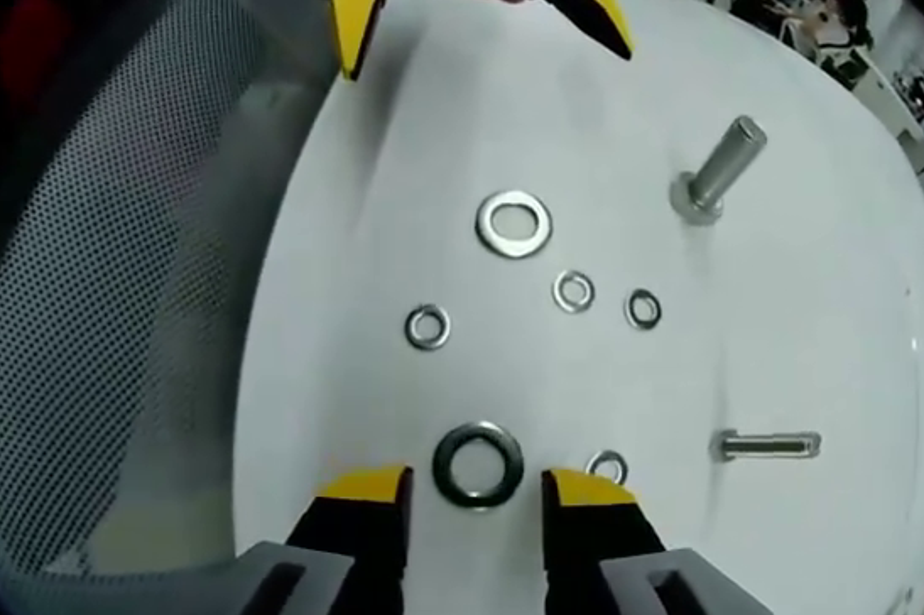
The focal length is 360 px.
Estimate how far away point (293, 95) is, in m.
0.197
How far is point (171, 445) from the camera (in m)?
0.126
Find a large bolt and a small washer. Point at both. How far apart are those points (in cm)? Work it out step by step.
Large bolt: pixel (698, 193), depth ≈ 14.8 cm
Small washer: pixel (428, 311), depth ≈ 15.0 cm
Offset in the image plane ≈ 14.9 cm
Depth offset = 15.0 - 14.8 = 0.2 cm
Straight-line distance = √(offset in the image plane² + depth offset²) = √(14.9² + 0.2²) = 14.9 cm
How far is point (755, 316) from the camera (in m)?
0.145
